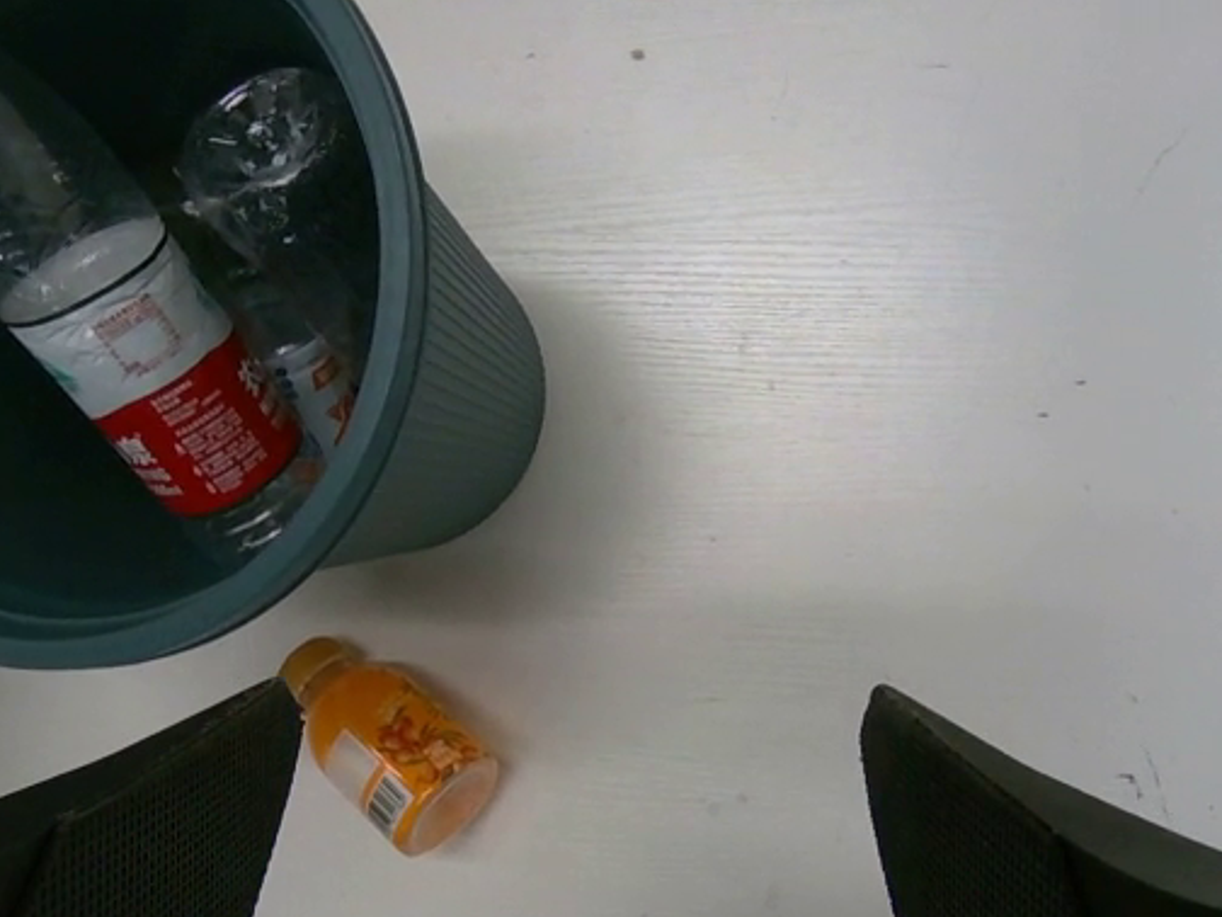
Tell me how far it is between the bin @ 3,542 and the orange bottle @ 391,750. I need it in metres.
0.184
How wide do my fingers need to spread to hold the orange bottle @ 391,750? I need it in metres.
0.060
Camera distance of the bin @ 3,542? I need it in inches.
13.0
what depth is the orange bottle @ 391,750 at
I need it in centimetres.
44.6
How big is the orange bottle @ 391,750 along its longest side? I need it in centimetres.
12.5
